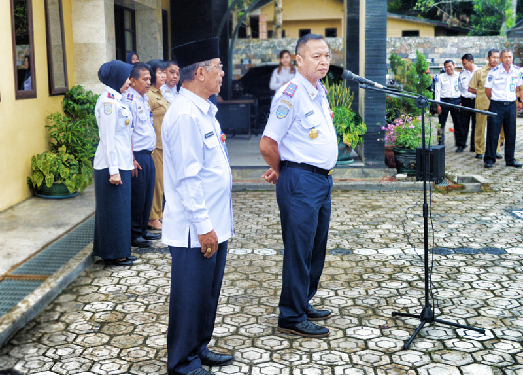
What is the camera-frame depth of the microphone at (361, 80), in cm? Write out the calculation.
Edges: (342, 73), (384, 87)
Physical size across the line of sight ≈ 28.5 cm
Apparent size = √((384 − 342)² + (87 − 73)²) = 44 px
Focal length ≈ 600 px
Depth = focal length × physical size ÷ apparent size = 600 × 28.5 ÷ 44 = 388.6 cm
